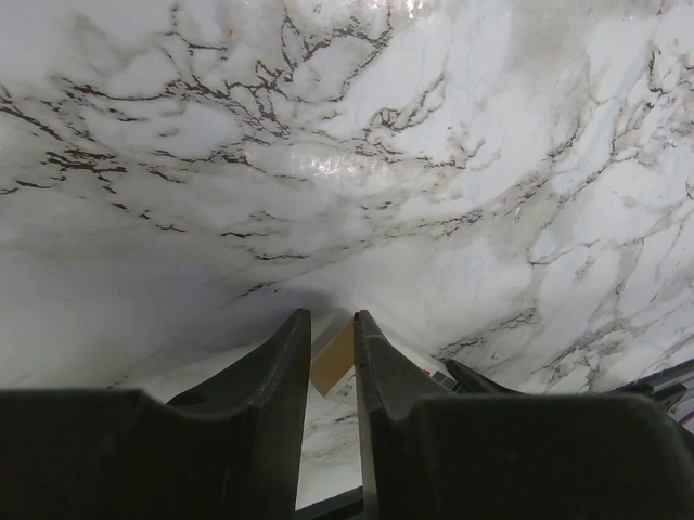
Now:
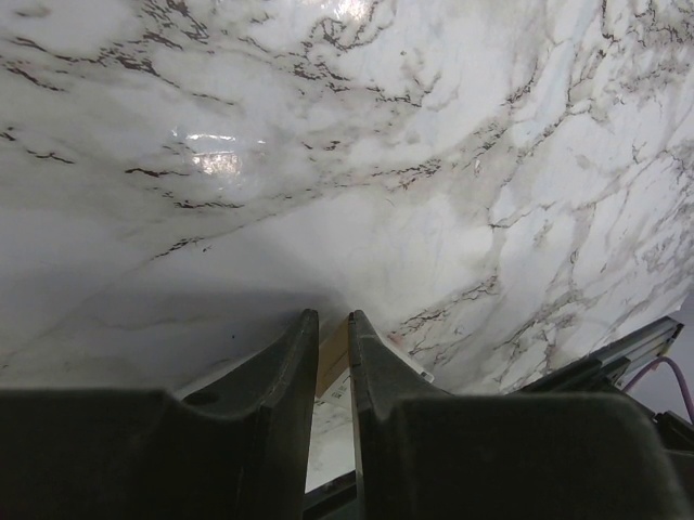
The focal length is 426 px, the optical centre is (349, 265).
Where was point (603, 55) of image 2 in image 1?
[651, 107]
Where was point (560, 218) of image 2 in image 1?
[603, 253]
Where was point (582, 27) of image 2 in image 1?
[628, 86]
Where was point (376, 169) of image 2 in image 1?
[423, 222]
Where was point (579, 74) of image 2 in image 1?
[624, 126]
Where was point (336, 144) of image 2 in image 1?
[388, 204]
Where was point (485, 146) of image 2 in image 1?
[526, 196]
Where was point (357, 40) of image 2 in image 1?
[409, 122]
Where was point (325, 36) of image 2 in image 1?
[383, 122]
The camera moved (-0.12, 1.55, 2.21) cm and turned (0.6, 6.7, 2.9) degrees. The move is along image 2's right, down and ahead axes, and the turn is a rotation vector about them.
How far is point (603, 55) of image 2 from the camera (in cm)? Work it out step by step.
Same point in image 1: (651, 107)
Lens distortion: small
Corrected for the turn = (651, 107) rotated by (-0.6, -6.7, -2.9) degrees = (573, 110)
Parallax in y = 110 - 55 = 55 px
Pixels from centre = 110 - 265 = -155 px
Depth = (focal length * move down - pixels from centre * move ahead) / parallax = (426 * 1.55 - (-155) * 2.21) / 55 = (660.3 - (-342.55)) / 55 = 1002.85 / 55 = 18.2 cm
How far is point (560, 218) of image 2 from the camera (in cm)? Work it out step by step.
Same point in image 1: (603, 253)
Lens distortion: small
Corrected for the turn = (603, 253) rotated by (-0.6, -6.7, -2.9) degrees = (539, 247)
Parallax in y = 247 - 218 = 29 px
Pixels from centre = 247 - 265 = -18 px
Depth = (focal length * move down - pixels from centre * move ahead) / parallax = (426 * 1.55 - (-18) * 2.21) / 29 = (660.3 - (-39.78)) / 29 = 700.08 / 29 = 24.1 cm
